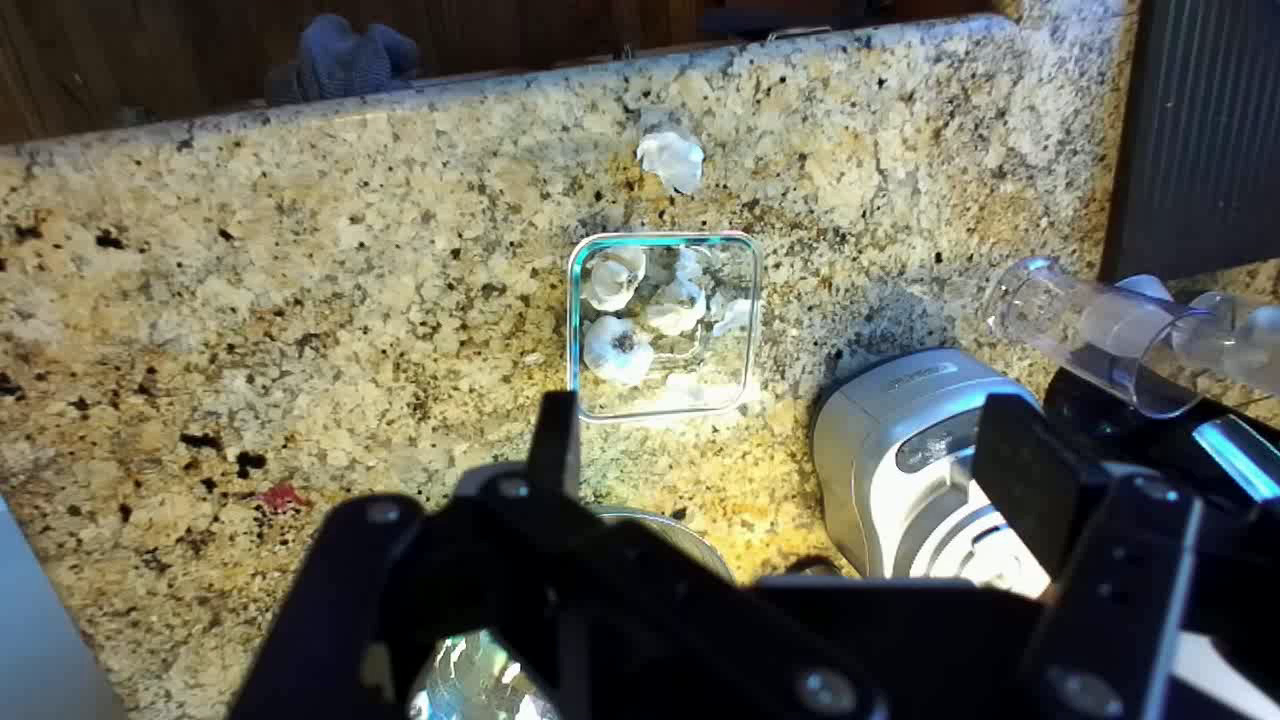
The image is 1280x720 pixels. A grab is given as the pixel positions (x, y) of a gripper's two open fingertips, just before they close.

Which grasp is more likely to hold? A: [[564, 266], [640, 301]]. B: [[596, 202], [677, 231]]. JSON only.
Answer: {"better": "A", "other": "misses"}

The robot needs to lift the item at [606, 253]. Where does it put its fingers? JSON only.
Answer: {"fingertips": [[573, 274], [652, 266]]}

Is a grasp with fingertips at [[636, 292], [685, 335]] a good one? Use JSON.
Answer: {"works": true}

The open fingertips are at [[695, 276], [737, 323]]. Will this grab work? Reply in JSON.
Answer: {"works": false, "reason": "finger_hits_object"}

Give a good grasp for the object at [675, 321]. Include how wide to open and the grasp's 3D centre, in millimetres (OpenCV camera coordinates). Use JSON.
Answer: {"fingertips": [[645, 272], [702, 330]], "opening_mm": 82, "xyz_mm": [27, -54, 666]}

